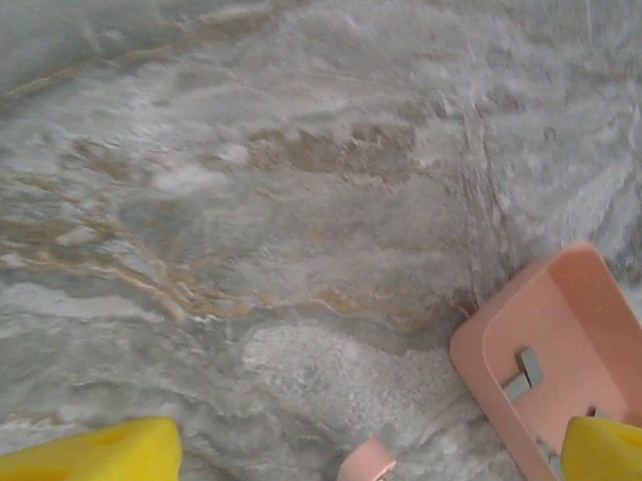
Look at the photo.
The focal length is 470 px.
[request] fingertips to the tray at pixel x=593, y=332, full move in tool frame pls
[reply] 175 millimetres to the right, 133 millimetres down, 242 millimetres forward.
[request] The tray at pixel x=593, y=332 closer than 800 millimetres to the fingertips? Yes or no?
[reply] Yes.
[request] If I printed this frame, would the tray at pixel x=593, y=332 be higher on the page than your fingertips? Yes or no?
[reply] Yes.
